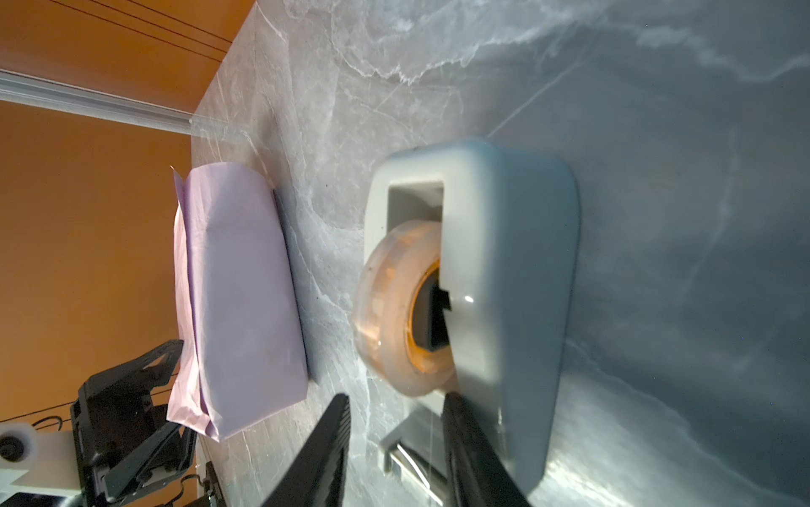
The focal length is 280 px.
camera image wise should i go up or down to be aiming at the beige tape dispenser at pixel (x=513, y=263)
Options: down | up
up
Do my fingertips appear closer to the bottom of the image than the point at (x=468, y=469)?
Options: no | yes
no
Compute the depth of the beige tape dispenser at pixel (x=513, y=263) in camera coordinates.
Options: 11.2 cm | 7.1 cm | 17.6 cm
7.1 cm
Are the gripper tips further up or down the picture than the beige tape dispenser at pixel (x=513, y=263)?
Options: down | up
down
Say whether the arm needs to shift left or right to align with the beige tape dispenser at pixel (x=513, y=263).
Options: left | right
right
